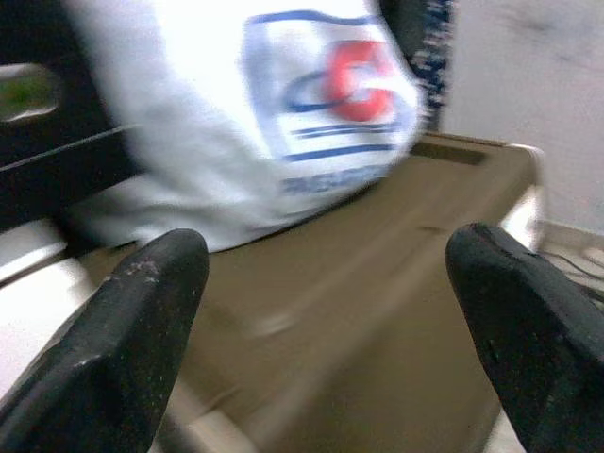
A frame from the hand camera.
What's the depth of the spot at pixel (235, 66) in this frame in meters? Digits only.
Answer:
0.258
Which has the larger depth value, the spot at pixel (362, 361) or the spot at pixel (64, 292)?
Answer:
spot at pixel (64, 292)
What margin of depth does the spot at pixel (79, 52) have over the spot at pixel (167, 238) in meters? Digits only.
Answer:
0.123
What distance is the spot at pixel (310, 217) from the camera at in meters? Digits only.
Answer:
0.320
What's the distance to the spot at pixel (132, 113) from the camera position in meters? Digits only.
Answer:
0.250
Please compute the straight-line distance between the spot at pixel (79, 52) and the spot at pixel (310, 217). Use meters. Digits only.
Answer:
0.190
